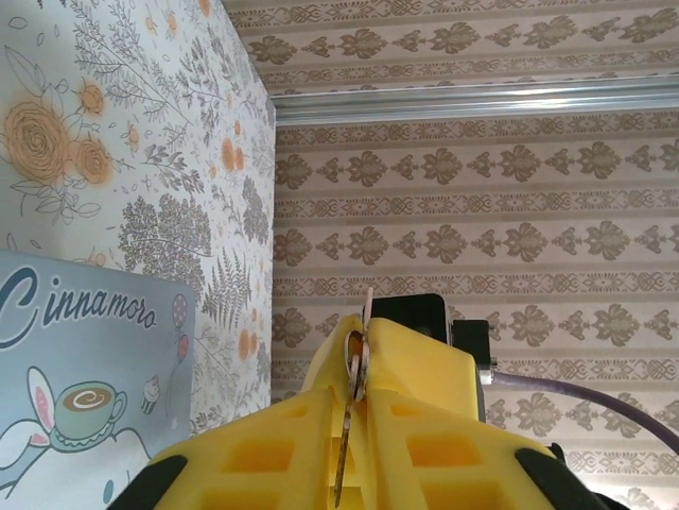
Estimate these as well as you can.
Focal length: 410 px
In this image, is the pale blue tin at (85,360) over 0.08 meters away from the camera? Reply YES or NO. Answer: YES
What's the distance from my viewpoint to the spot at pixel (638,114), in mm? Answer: Estimated at 720 millimeters.
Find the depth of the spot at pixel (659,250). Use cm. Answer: The depth is 68.2 centimeters.
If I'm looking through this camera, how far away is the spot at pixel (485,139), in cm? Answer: It's about 73.9 centimeters away.
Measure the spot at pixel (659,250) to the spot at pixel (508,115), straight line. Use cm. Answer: I get 34.0 centimeters.
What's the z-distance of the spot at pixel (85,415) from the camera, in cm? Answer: Somewhere near 14.1 centimeters.
